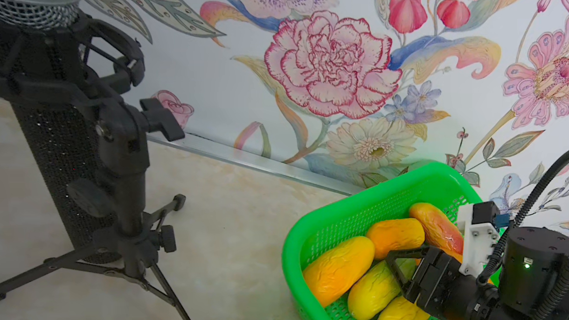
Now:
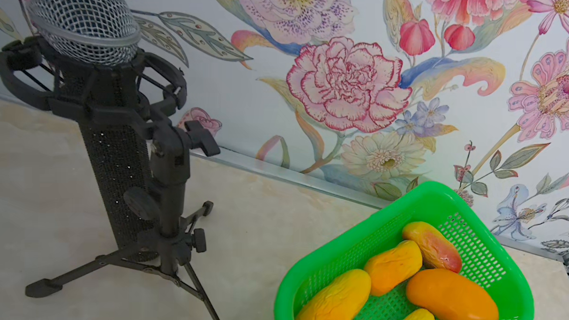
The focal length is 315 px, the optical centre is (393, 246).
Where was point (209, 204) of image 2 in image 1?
[181, 197]
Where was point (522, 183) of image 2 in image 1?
[514, 172]
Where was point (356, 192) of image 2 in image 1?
[343, 184]
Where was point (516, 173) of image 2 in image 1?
[509, 162]
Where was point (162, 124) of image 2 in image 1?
[110, 102]
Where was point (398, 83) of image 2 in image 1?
[387, 64]
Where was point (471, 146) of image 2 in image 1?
[463, 134]
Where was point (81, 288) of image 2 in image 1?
[30, 296]
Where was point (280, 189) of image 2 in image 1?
[261, 180]
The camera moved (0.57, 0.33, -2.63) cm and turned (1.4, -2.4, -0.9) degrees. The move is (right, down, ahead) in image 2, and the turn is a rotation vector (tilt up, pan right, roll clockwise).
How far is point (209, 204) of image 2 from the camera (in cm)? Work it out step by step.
Same point in image 1: (181, 197)
Lens distortion: small
Corrected for the turn = (181, 197) rotated by (-1.4, 2.4, 0.9) degrees = (201, 203)
Disparity in x = 201 − 209 = -8 px, too small to triangulate
Depth ≈ 37.9 cm
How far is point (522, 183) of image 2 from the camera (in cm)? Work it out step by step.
Same point in image 1: (514, 172)
Lens distortion: small
Corrected for the turn = (514, 172) rotated by (-1.4, 2.4, 0.9) degrees = (530, 181)
Disparity in x = 530 − 522 = 8 px, too small to triangulate
Depth ≈ 62.1 cm
